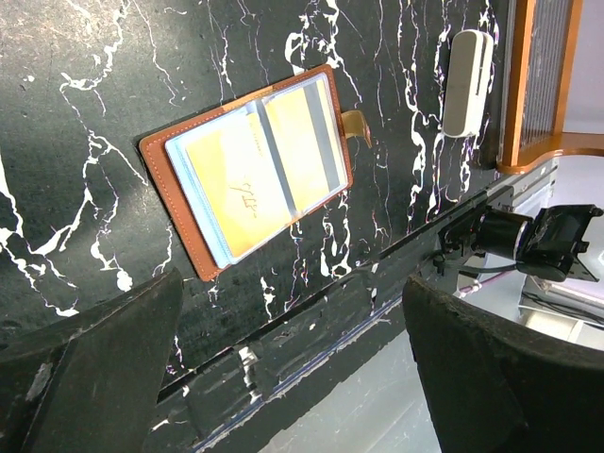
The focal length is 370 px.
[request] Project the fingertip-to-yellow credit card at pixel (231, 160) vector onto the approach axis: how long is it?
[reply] 4.2 inches
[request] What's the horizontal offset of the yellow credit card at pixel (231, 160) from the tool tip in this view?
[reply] 1.6 inches left
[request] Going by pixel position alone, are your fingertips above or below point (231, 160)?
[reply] below
